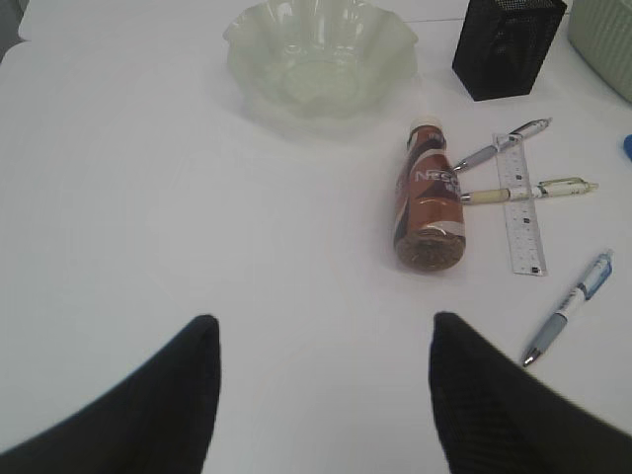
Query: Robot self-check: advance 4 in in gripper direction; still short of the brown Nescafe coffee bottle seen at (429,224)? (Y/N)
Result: Y.
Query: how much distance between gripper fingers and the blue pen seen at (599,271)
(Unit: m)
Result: About 0.373 m.
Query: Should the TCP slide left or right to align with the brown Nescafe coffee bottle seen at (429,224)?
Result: Right.
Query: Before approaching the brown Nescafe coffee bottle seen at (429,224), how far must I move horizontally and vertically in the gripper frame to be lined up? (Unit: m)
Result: Right: 0.082 m; down: 0.064 m.
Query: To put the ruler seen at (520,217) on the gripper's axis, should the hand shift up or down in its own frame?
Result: Down.
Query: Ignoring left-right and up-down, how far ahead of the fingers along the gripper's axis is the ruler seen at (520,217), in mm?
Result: About 321 mm.
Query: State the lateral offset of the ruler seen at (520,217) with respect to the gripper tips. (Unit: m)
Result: Right: 0.183 m.
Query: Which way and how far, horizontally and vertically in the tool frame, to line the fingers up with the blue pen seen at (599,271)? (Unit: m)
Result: Right: 0.233 m; down: 0.114 m.
